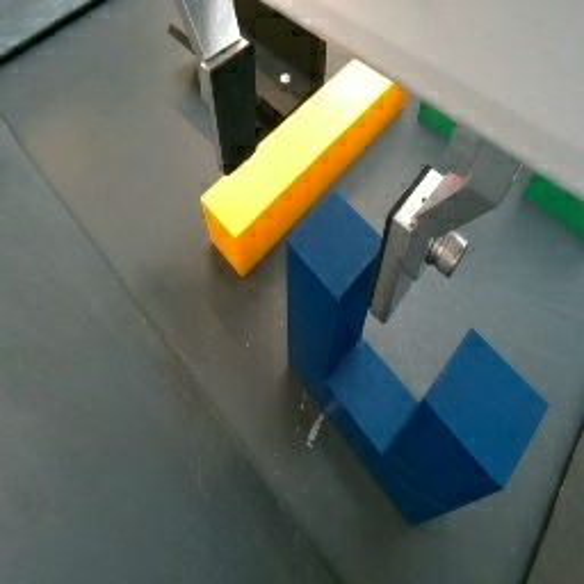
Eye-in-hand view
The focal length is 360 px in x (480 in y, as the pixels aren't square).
Give the depth of the surface at <560, 361> relative to the camera. 228 millimetres
Depth of the surface at <261, 37> from the viewer? 358 millimetres
What's the depth to the surface at <461, 562>? 187 millimetres
Give me the depth of the surface at <153, 411>. 188 millimetres
Depth of the surface at <44, 304> from the viewer? 199 millimetres
Which of these is closer to the viewer: the surface at <103, 382> or the surface at <564, 295>? the surface at <103, 382>
distance from the surface at <153, 411> to the surface at <560, 361>? 251 millimetres
